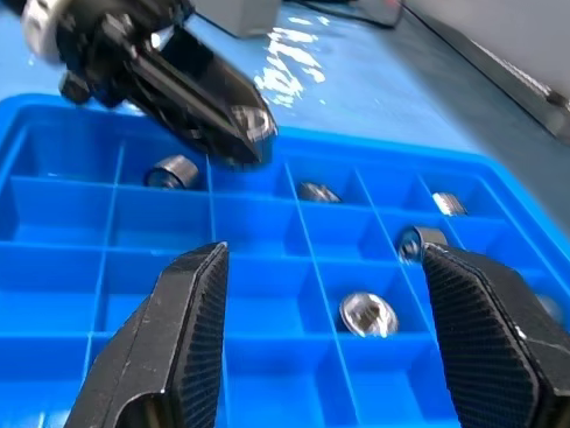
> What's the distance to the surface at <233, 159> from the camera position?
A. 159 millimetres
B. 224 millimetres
B.
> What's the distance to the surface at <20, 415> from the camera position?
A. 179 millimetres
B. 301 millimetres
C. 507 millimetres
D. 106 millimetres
A.
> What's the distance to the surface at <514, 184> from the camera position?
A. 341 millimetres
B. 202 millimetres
A.
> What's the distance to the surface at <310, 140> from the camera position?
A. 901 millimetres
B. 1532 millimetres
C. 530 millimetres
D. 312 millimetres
D.
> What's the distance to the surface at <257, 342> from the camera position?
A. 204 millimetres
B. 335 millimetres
A.
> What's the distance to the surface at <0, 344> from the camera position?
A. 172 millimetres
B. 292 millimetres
A.
